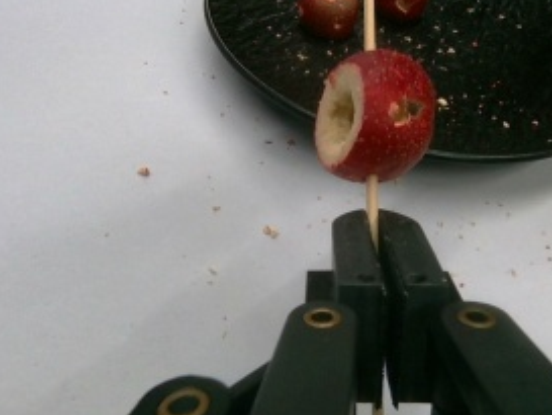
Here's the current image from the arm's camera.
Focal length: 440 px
The black plate located at (514, 47) should sit in the middle of the final image. Adding canvas is not allowed, only trimming: which side, right or left?
a) left
b) right
a

If the photo were mistakenly rotated 180 degrees and then flipped top-to-bottom, which side of centre would the cored red fruit located at (377, 102) be on, right or left?
a) right
b) left
b

If you slide a card upward over the picture from the bottom, which of the smaller red fruit located at (326, 5) or the cored red fruit located at (377, 102) disappears later?
a) the cored red fruit
b) the smaller red fruit
b

Would a student be correct in claiming the camera is closer to the cored red fruit located at (377, 102) than to the smaller red fruit located at (326, 5)?
a) yes
b) no
a

